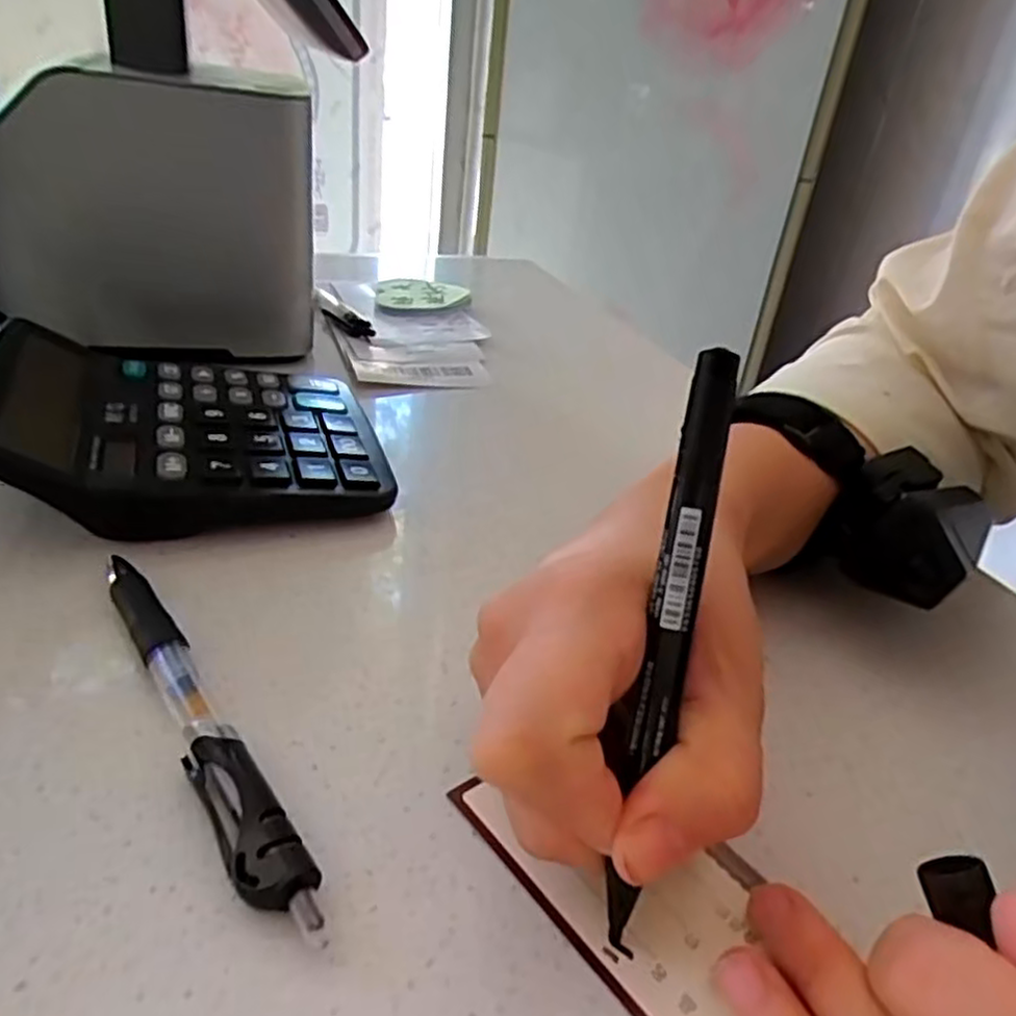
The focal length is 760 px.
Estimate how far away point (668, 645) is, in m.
0.157
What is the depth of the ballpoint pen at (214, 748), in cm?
19.9
